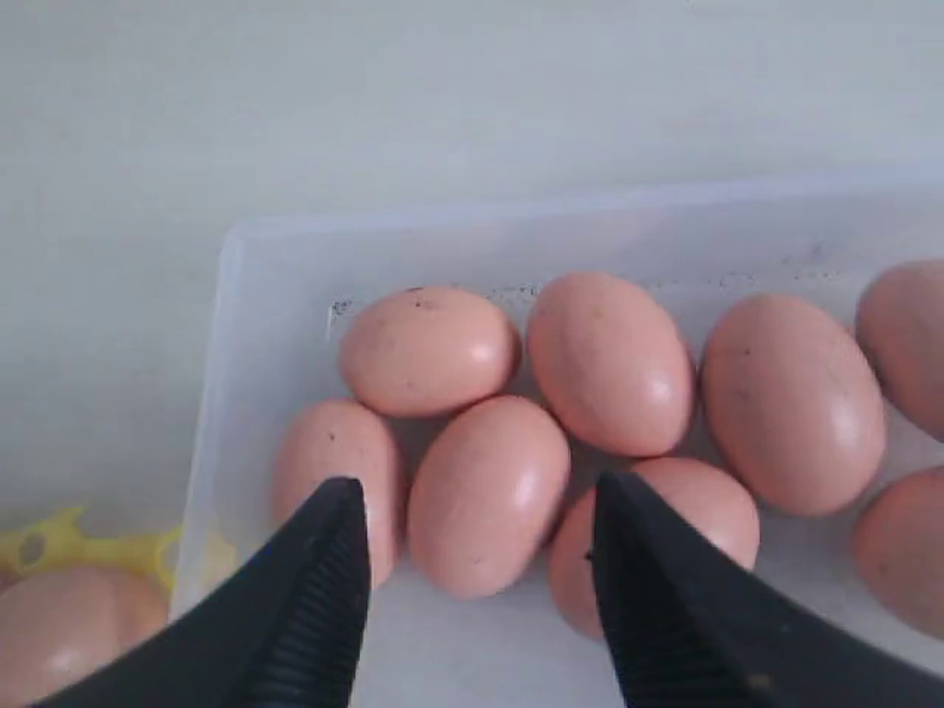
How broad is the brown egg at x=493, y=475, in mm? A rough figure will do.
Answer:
Best guess: 39 mm.
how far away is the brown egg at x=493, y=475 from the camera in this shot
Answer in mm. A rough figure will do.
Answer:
Around 195 mm.
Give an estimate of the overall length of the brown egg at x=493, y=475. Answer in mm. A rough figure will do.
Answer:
close to 56 mm
